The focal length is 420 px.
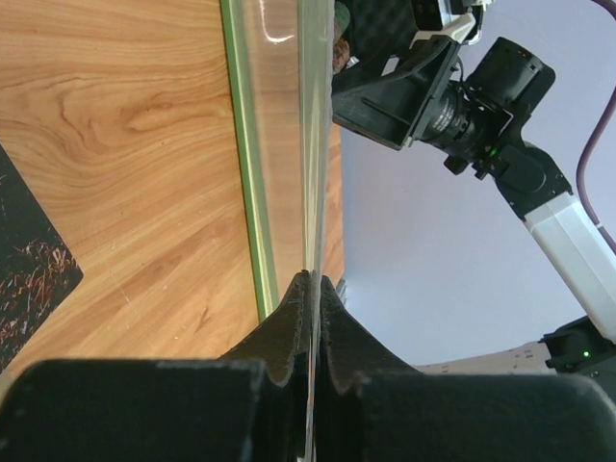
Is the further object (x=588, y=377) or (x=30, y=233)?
(x=588, y=377)

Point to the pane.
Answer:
(315,144)

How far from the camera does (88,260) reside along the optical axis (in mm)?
214

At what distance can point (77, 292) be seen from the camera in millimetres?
209

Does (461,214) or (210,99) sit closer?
(210,99)

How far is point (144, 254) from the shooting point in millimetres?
257

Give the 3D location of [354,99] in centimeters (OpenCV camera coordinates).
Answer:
(3.9, -10.9, 34.4)

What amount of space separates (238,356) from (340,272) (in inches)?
29.46

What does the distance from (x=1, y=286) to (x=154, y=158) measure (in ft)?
0.393

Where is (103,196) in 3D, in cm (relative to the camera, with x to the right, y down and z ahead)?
(-10.8, -1.8, 22.3)

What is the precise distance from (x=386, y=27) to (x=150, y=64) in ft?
1.519

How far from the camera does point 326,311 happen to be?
0.106 meters

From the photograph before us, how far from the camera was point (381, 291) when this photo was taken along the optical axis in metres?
0.866

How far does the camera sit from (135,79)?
24.1 centimetres

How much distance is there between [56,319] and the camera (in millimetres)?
197

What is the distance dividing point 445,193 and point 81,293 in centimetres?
66.2

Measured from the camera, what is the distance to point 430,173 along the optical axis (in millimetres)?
748

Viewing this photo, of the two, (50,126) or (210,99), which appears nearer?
(50,126)
